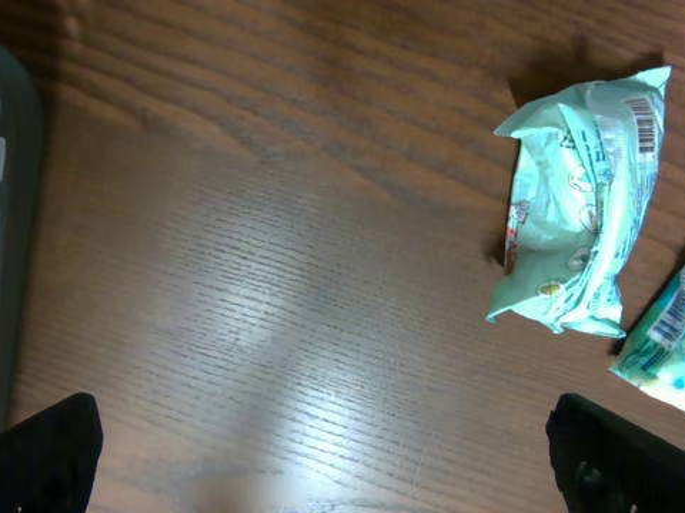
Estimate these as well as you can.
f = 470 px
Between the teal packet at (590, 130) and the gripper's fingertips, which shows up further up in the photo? the teal packet at (590, 130)
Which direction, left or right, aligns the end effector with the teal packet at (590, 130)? right
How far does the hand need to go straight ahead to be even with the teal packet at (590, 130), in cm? approx. 11.5 cm
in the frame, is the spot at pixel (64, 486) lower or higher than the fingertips lower
